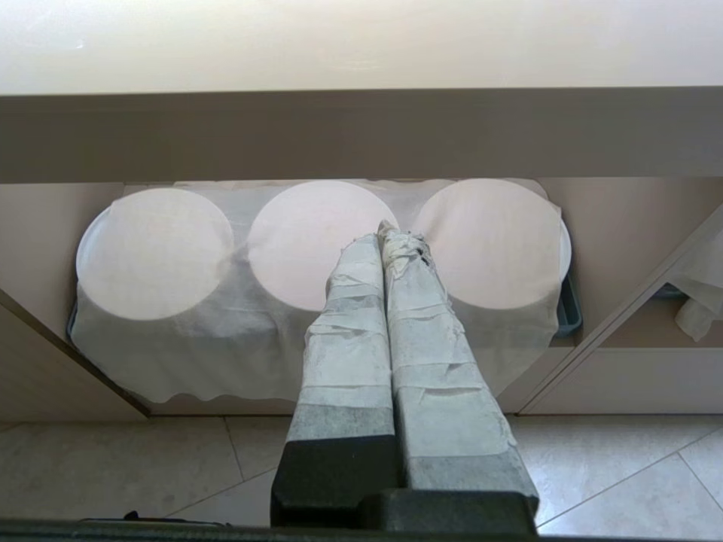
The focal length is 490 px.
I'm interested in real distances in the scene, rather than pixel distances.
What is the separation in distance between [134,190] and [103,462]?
0.626 meters

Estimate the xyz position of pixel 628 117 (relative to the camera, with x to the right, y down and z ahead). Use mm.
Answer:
(195, -113, 359)

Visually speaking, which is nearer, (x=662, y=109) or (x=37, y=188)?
(x=662, y=109)

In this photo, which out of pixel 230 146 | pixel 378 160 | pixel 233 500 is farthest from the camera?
pixel 233 500

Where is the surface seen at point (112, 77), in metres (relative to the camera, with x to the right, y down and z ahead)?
(-0.171, -0.133, 0.324)

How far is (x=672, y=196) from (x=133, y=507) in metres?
1.105

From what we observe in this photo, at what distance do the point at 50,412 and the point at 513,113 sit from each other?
107.5cm

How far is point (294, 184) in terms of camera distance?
0.827 metres

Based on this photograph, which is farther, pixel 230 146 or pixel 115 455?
pixel 115 455

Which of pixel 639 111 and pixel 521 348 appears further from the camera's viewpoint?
pixel 521 348

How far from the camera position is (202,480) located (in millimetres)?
1022

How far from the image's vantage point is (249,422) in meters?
1.084

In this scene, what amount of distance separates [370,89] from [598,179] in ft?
1.605

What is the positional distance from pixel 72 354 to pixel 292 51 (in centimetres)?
63.4

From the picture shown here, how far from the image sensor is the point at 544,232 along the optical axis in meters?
0.762

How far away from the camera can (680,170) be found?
1.394 feet

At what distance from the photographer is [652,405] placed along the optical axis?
1043mm

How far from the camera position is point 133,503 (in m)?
0.996

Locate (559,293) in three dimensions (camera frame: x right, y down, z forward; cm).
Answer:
(29.3, 3.3, 72.8)

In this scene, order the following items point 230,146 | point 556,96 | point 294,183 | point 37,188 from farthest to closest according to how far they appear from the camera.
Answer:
1. point 294,183
2. point 37,188
3. point 230,146
4. point 556,96

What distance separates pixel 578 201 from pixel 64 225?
30.78 inches

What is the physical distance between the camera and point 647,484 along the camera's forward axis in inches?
40.87

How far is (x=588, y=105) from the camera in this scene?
1.129ft
